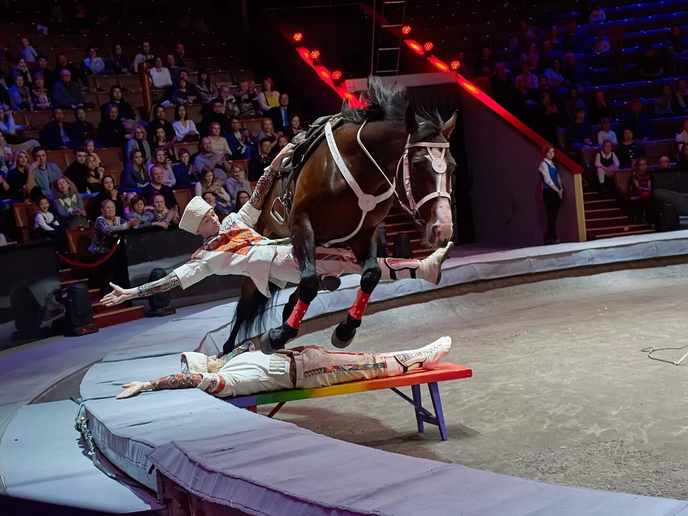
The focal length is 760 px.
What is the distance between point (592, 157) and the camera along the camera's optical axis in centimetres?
1184

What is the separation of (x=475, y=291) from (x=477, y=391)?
355 cm

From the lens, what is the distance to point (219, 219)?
8.50 meters

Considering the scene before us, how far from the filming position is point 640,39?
14340 millimetres

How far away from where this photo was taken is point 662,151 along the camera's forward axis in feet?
39.1

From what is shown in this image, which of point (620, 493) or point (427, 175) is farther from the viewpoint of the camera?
point (427, 175)

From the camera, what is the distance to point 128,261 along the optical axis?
7774mm

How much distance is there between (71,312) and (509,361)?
3925 mm

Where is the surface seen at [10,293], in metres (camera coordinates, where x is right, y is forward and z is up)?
(-2.86, 6.50, -0.31)

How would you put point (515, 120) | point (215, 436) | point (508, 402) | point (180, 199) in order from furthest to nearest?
point (515, 120) > point (180, 199) > point (508, 402) > point (215, 436)

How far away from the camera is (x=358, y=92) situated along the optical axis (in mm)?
11479

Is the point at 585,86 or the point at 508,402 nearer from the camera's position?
the point at 508,402

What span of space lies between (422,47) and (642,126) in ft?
12.5

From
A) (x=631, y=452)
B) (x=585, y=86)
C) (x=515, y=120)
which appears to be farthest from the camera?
(x=585, y=86)

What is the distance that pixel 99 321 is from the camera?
741 cm

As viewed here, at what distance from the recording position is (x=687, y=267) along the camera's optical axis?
8572 mm

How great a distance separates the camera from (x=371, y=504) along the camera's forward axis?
79.2 inches

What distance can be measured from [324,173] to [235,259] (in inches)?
26.9

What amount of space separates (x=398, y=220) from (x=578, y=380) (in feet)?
24.1

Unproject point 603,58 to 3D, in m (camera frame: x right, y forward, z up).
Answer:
(4.78, 14.03, 3.67)

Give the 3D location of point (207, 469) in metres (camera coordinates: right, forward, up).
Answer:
(-0.44, 2.44, -0.68)

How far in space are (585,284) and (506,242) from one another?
3.35 m

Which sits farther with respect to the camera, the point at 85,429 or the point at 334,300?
the point at 334,300
